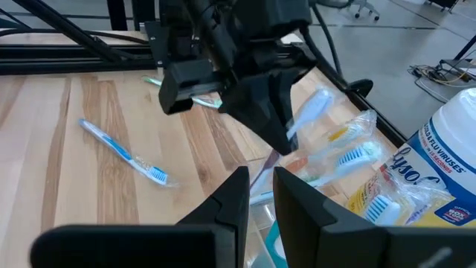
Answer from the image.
How far forward must the end effector still travel before its fingertips draw level with the toothbrush at (152,172)?
1) 20.0 cm
2) 7.0 cm
3) 4.2 cm
4) 11.8 cm
1
left/right distance from the fingertips to the toothbrush at (152,172)
1) 12.9 cm right
2) 12.9 cm left
2
